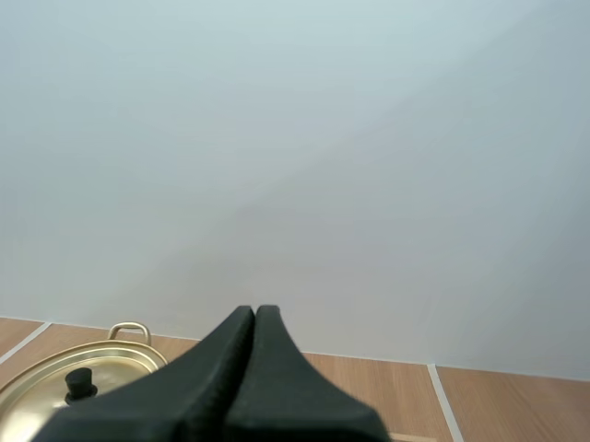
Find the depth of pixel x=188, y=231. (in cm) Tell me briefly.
50.9 cm from the camera.
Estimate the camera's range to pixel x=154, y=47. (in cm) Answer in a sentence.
It's 43.0 cm away.
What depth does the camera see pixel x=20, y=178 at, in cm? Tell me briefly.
Looks like 50.9 cm.
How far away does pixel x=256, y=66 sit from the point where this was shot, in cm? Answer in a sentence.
It's about 42.6 cm away.
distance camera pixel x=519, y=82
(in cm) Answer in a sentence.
I'd say 40.1 cm.
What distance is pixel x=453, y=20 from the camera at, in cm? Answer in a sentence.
It's 38.9 cm away.
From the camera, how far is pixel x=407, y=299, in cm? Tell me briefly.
50.6 cm.
